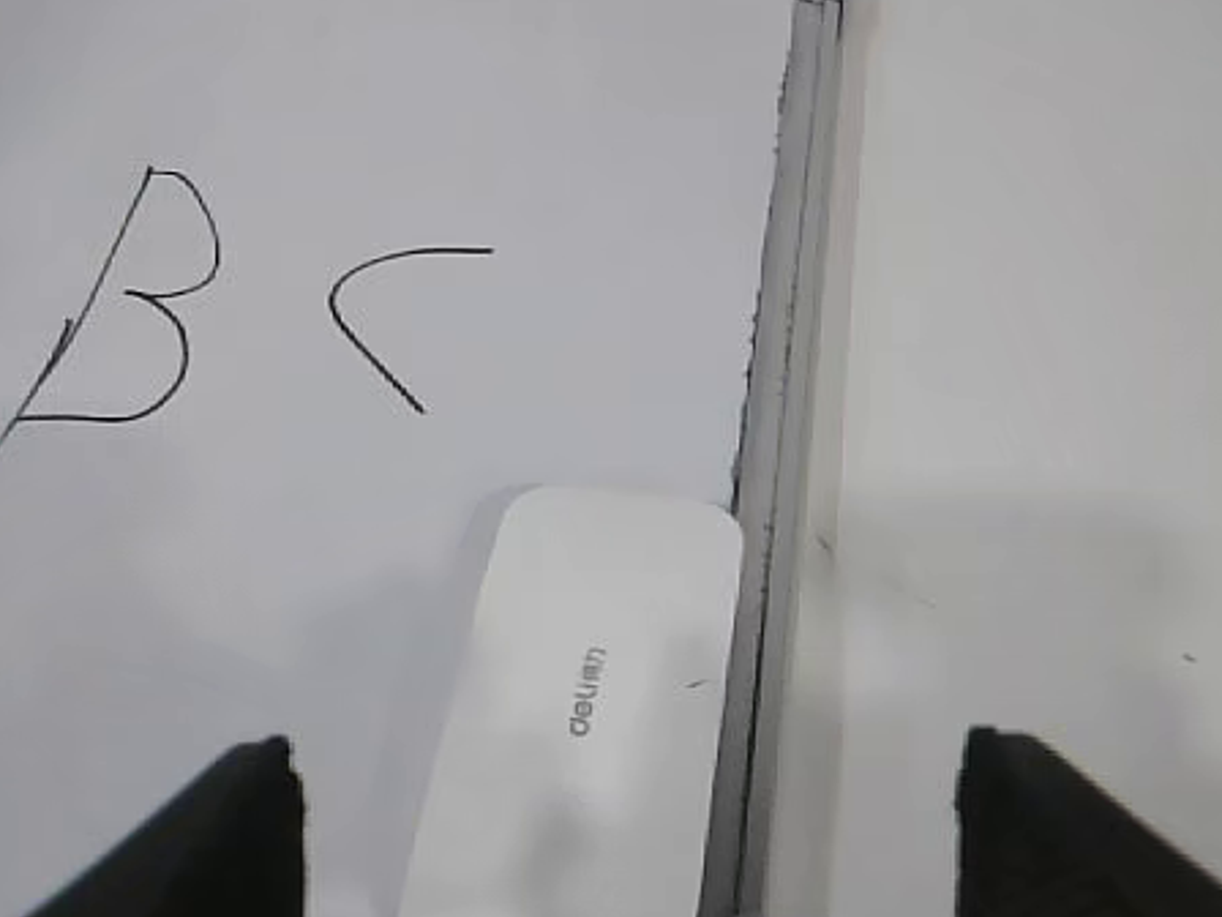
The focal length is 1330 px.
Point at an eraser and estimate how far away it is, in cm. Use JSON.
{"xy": [576, 757], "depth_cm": 29.5}
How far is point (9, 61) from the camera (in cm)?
49.6
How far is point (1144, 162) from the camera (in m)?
0.476
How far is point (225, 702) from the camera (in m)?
0.340
